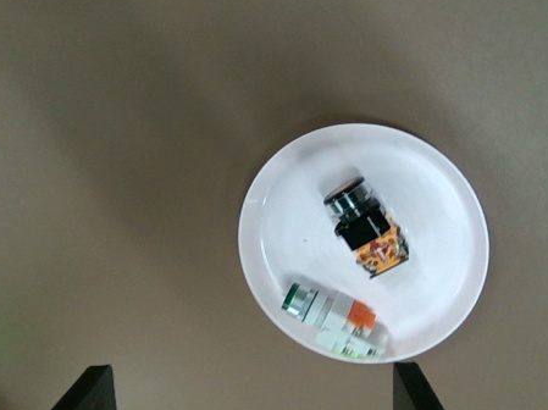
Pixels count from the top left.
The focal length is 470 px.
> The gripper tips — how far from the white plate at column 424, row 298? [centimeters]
22.4 cm
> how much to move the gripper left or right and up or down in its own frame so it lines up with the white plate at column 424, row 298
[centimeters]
right by 11.7 cm, then down by 3.6 cm
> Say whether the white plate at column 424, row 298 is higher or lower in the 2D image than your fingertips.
higher
